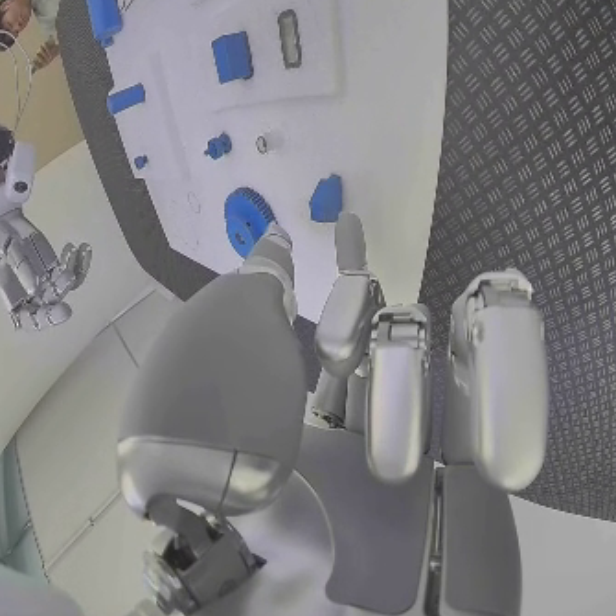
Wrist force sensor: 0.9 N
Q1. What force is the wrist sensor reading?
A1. The wrist sensor reads 0.9 N.

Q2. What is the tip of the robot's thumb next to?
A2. The tip of the thumb is next to a large blue gear.

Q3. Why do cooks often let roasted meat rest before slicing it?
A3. Resting helps the meat keep more of its juices when it is cut.

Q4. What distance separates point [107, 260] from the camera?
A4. 1207 mm

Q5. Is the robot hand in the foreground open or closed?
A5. Partly open

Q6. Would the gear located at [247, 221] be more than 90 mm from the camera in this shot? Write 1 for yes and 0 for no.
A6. 1

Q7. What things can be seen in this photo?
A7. There are two robot hands, blue gears, other blue parts, a small silver cylinder and a white table, with part of a person in the background.

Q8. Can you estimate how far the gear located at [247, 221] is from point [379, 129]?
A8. 127 mm

